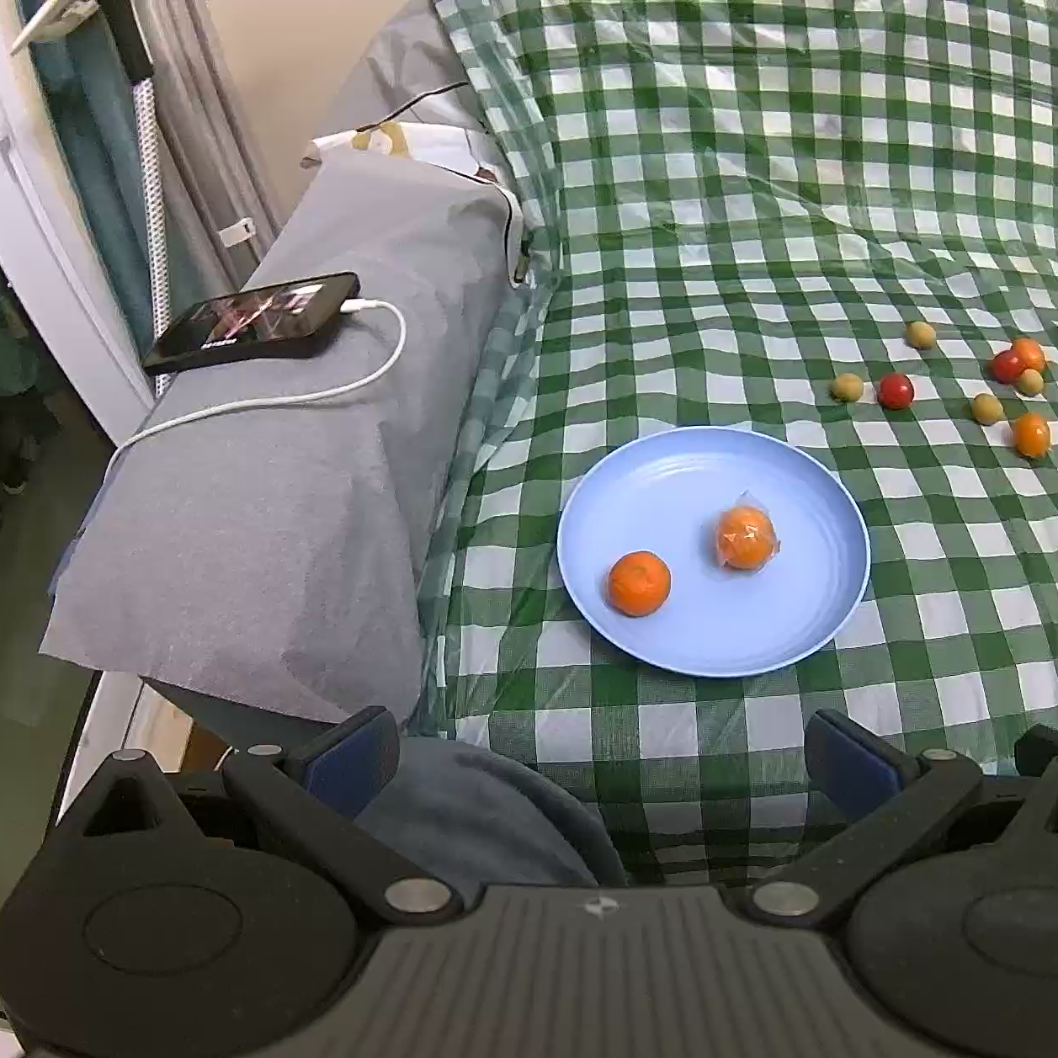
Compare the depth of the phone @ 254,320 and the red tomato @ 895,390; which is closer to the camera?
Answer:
The phone.
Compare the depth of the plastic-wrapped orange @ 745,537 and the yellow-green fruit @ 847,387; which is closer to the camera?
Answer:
The plastic-wrapped orange.
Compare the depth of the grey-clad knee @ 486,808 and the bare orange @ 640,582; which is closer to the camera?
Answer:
The grey-clad knee.
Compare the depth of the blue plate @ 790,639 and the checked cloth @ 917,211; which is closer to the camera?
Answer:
The blue plate.
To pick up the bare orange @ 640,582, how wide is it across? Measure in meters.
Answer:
About 0.037 m.
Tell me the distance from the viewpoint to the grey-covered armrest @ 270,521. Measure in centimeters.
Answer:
About 27.4 cm.
